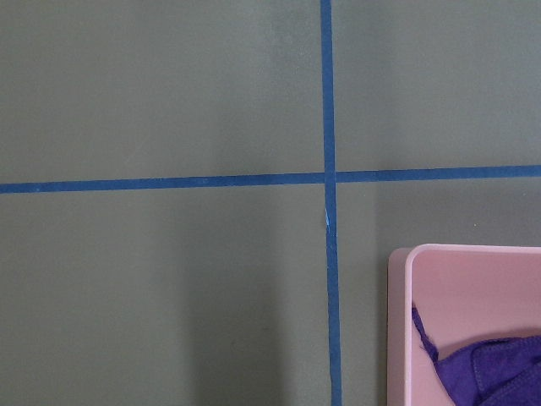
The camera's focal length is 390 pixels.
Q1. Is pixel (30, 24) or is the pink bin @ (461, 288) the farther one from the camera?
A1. Pixel (30, 24).

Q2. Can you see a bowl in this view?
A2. No, there's no bowl in view.

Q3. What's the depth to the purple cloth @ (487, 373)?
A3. Approximately 33.2 centimeters.

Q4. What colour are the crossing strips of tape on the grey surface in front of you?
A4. The strips of tape are blue.

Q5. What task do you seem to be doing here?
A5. Probably moving cloth into or out of a bin.

